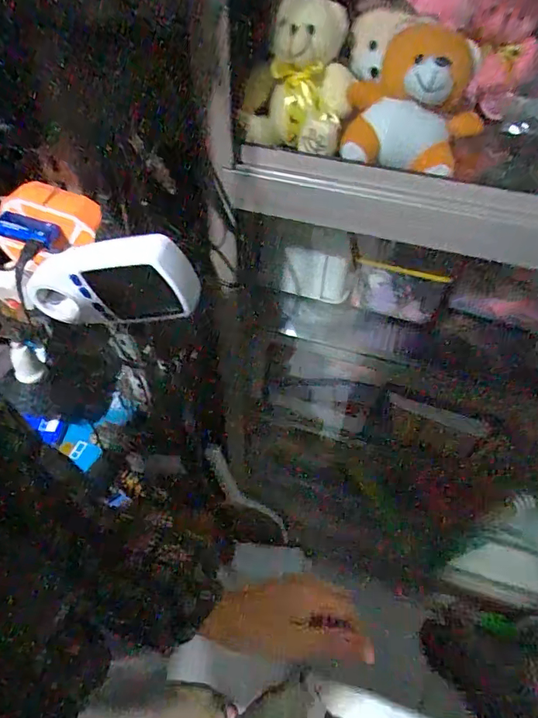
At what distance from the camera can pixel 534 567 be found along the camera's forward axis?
1064 mm

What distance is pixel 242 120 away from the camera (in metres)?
0.514

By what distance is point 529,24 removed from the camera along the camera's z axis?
1.977 feet

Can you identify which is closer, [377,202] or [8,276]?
[8,276]

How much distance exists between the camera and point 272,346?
0.764 m

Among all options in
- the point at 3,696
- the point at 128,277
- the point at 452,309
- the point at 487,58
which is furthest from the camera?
the point at 452,309

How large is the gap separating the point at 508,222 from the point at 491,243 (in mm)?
30

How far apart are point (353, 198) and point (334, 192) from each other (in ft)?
0.069

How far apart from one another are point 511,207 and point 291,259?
0.328 m

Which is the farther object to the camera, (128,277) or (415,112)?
(415,112)

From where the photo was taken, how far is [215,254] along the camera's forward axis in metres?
0.614

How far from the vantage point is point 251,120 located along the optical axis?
516 mm

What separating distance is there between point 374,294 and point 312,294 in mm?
99

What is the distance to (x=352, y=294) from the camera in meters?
0.738

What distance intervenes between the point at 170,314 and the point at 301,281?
39.5cm

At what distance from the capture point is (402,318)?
748mm

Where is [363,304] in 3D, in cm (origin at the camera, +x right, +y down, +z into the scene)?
(15.4, -8.8, 74.9)

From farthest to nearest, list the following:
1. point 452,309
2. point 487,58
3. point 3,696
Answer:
point 452,309, point 487,58, point 3,696

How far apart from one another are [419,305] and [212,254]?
1.085 ft

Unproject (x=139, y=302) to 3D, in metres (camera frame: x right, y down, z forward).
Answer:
(-0.107, -0.047, 0.384)

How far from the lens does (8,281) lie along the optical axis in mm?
450

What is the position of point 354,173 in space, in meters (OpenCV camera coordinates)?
(0.090, -0.196, 0.489)
